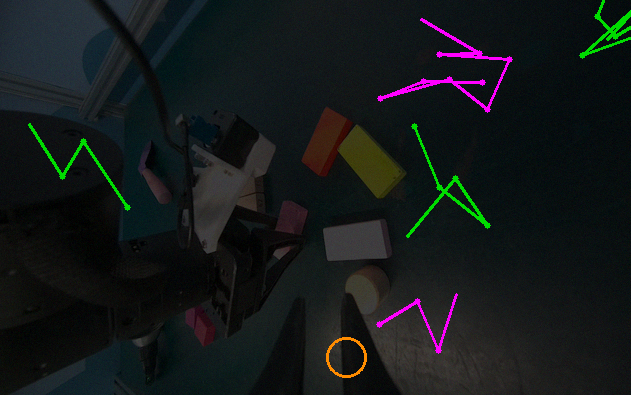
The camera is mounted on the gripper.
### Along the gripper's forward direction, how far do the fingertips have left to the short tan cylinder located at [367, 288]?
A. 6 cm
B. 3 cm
A. 6 cm

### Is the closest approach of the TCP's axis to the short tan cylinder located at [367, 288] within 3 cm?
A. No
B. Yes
A. No

